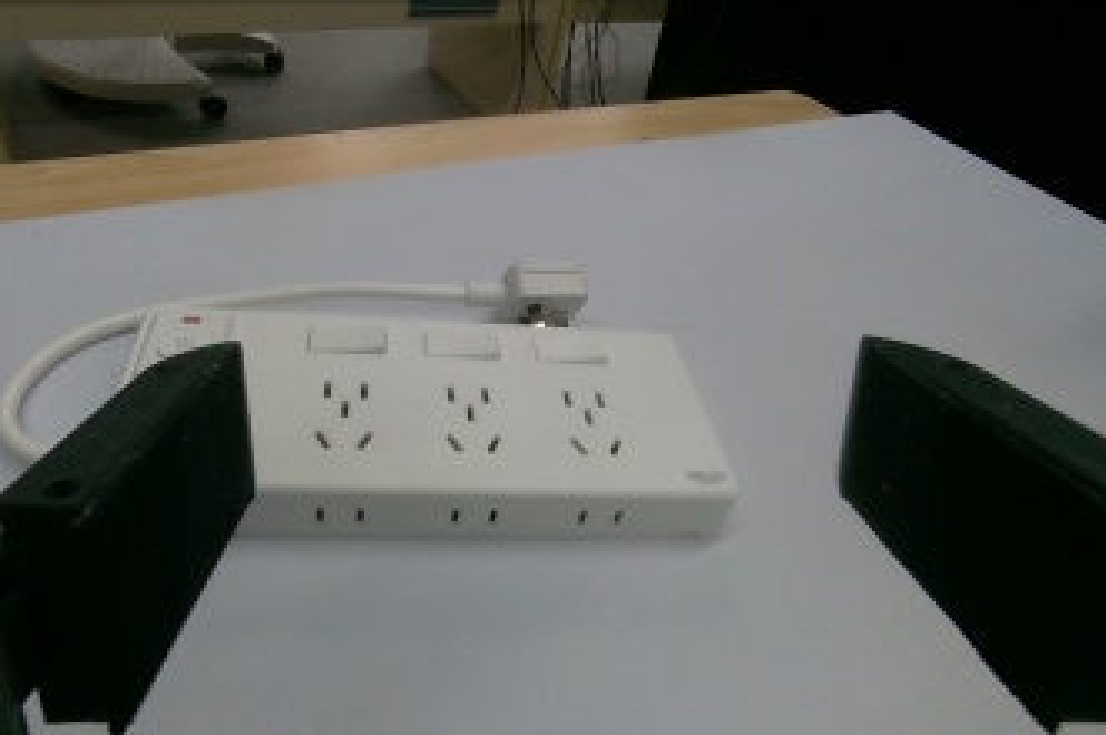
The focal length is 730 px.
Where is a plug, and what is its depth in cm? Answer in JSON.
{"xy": [539, 292], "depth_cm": 31.0}
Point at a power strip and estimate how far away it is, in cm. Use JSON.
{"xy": [446, 429], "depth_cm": 25.1}
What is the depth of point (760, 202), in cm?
47.4
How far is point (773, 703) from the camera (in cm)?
21.9
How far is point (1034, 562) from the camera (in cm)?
7.0
